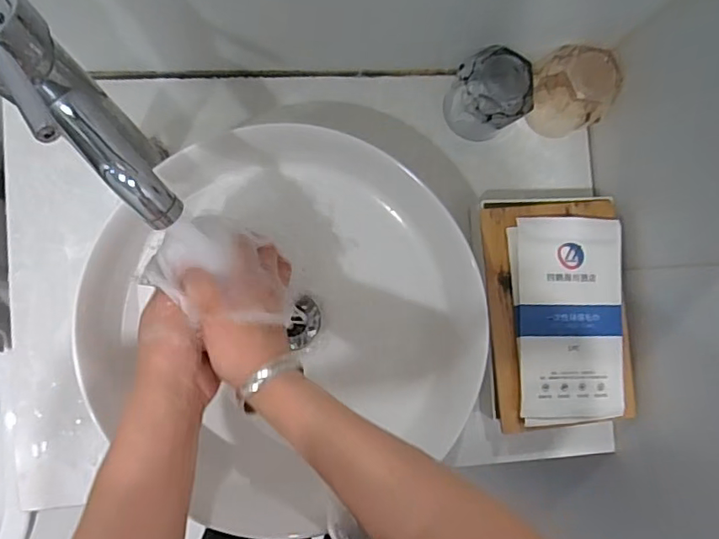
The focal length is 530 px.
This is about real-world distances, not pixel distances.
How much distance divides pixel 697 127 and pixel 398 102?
11.64 inches

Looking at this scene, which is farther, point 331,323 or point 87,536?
point 331,323

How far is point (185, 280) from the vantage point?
39.6cm

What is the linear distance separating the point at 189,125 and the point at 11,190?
0.192 metres

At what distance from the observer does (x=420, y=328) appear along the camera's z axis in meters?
0.562

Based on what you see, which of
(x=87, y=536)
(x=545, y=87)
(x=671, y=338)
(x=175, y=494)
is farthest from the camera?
(x=545, y=87)

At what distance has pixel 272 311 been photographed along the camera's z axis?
40.1 centimetres

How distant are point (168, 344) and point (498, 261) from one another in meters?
0.335

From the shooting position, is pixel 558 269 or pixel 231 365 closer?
pixel 231 365

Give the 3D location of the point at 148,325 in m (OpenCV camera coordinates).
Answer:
(-0.155, 0.041, 0.392)

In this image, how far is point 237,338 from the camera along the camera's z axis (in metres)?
0.376

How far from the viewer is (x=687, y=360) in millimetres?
509

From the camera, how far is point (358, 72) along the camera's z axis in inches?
23.63

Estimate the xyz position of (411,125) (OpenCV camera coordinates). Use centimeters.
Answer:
(5.9, -16.3, 60.7)

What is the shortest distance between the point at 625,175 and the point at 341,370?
36.8 cm

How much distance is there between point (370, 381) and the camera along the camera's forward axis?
22.21 inches

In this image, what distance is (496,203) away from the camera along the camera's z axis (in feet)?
1.842

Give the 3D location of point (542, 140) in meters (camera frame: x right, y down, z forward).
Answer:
(0.214, -0.151, 0.623)

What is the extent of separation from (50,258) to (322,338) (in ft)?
0.962

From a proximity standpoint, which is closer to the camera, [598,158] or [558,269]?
[558,269]

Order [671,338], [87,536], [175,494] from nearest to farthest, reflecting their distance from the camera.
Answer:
[87,536]
[175,494]
[671,338]

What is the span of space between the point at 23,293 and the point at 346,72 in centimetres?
41.5

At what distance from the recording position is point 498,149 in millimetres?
615
